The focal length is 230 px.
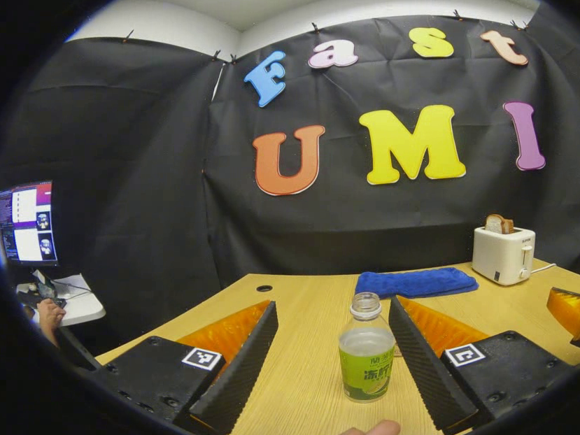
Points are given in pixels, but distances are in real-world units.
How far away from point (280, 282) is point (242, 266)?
0.251 m

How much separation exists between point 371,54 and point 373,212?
766mm

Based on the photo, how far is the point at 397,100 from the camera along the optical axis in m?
0.620

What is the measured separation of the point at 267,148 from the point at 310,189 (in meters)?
0.277

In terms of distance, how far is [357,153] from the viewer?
2.298 ft

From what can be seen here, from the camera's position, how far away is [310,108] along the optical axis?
0.785 m

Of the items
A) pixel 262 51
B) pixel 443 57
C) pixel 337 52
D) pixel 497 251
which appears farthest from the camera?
pixel 262 51

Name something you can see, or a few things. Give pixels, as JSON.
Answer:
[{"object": "table", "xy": [303, 382]}]

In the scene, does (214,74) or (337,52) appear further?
(214,74)

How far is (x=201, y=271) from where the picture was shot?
2.992ft

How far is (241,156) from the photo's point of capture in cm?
91.2

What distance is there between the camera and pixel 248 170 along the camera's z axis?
2.933 feet

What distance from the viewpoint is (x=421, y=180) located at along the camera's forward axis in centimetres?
60.7

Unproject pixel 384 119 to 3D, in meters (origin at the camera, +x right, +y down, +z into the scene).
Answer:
(0.310, -0.382, 0.647)

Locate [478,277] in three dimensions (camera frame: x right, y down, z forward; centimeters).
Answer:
(52.0, 20.6, 44.2)

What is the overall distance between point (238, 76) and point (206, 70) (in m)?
0.223

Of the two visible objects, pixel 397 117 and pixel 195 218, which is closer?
pixel 397 117

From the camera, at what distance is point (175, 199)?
0.861 meters
